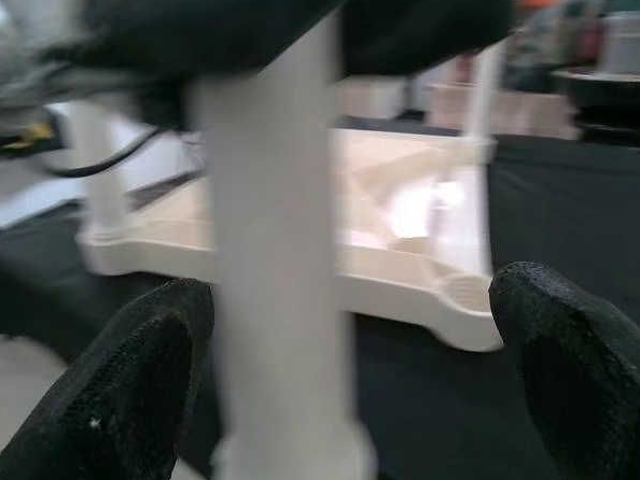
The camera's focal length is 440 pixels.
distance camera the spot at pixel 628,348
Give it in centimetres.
6.4 cm from the camera.

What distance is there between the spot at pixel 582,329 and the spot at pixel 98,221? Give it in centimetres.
Best guess: 41.2 cm.

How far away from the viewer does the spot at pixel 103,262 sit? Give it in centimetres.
The camera is 40.8 cm from the spot at pixel 103,262.

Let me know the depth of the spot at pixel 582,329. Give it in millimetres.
I'd estimate 69 mm.

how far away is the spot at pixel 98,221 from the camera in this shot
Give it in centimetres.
Close to 39.8 cm.

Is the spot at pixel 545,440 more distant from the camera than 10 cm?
no

